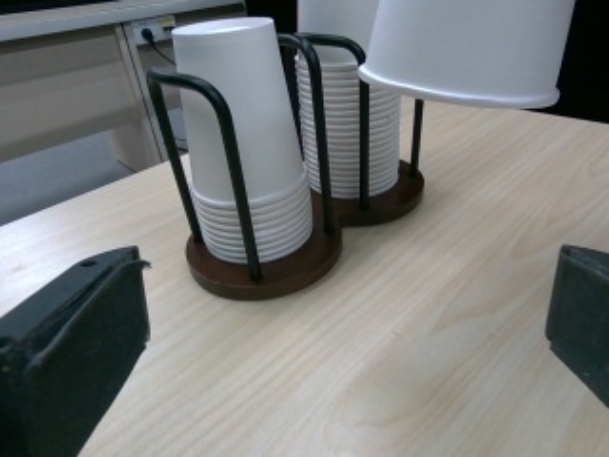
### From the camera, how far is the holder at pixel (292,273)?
Roughly 24.8 cm.

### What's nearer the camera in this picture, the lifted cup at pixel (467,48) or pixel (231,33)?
Pretty sure it's the lifted cup at pixel (467,48).

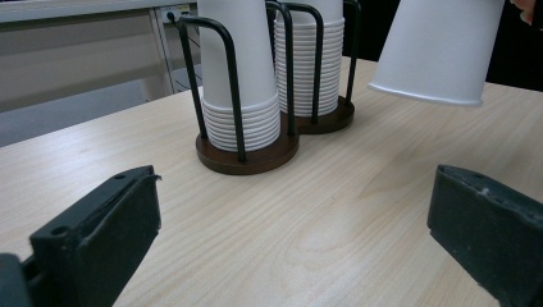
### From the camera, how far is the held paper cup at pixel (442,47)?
Roughly 17.5 cm.

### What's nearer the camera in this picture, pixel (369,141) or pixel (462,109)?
Pretty sure it's pixel (369,141).

